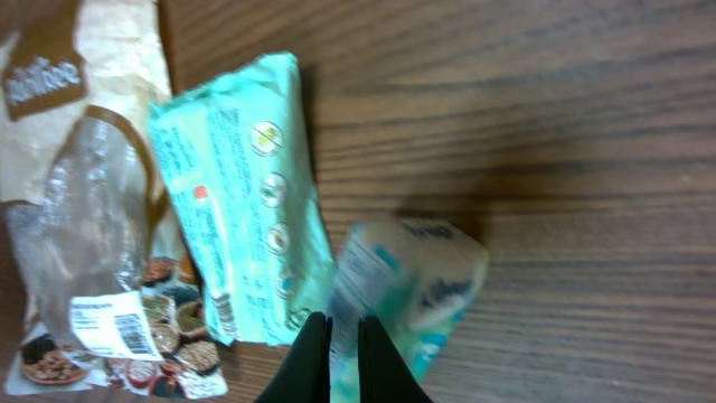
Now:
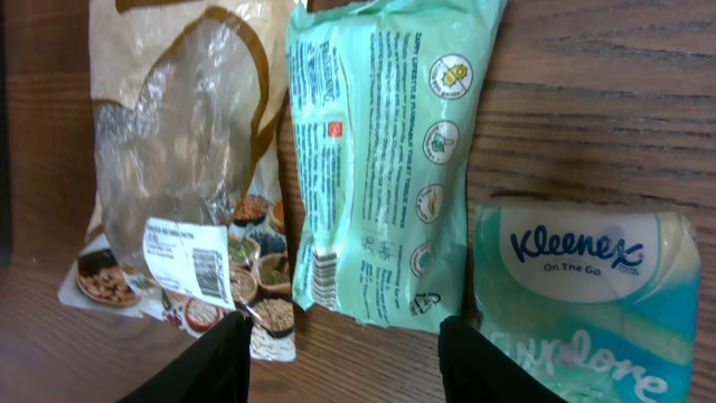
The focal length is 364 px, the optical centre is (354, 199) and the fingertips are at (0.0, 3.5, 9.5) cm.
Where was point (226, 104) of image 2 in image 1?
[116, 186]
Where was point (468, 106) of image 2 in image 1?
[286, 158]
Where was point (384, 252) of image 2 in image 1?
[257, 284]
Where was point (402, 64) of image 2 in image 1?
[230, 135]
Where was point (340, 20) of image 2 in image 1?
[180, 107]
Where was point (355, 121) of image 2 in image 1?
[213, 183]
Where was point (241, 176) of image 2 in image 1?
[142, 244]
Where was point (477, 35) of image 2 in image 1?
[276, 102]
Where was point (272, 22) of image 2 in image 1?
[141, 110]
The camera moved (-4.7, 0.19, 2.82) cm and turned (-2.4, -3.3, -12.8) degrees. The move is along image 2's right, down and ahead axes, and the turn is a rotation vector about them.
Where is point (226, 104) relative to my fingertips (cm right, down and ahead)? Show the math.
In image 1: (116, 186)
Lens distortion: small
Without the rotation = (116, 186) rotated by (2.4, 3.3, 12.8) degrees = (154, 123)
Disparity in x = 154 − 226 = -72 px
Pixels from centre = 154 − 354 = -200 px
Depth = (focal length × move right − pixels from centre × move ahead) / disparity = (364 × (-4.7) − (-200) × 2.82) / (-72) = (-1710.8 − (-564)) / (-72) = -1146.8 / (-72) = 15.9 cm
Right of the camera = (x − centre x) × depth / focal length = (226 − 354) × 15.9 / 364 = -5.6 cm
Down from the camera = (y − centre y) × depth / focal length = (104 − 199) × 15.9 / 364 = -4.1 cm
Offset = (right, down, depth) − fingertips = (-5.6, -4.1, 15.9) − (0.0, 3.5, 9.5) = (-5.6, -7.6, 6.4) cm
Between the fingers? no
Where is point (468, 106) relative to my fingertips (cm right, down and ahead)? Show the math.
In image 1: (286, 158)
Lens distortion: small
Without the rotation = (286, 158) rotated by (2.4, 3.3, 12.8) degrees = (319, 131)
Disparity in x = 319 − 468 = -149 px
Pixels from centre = 319 − 354 = -35 px
Depth = (focal length × move right − pixels from centre × move ahead) / disparity = (364 × (-4.7) − (-35) × 2.82) / (-149) = (-1710.8 − (-98.7)) / (-149) = -1612.1 / (-149) = 10.8 cm
Right of the camera = (x − centre x) × depth / focal length = (468 − 354) × 10.8 / 364 = 3.4 cm
Down from the camera = (y − centre y) × depth / focal length = (106 − 199) × 10.8 / 364 = -2.8 cm
Offset = (right, down, depth) − fingertips = (3.4, -2.8, 10.8) − (0.0, 3.5, 9.5) = (3.4, -6.3, 1.3) cm
Between the fingers? no
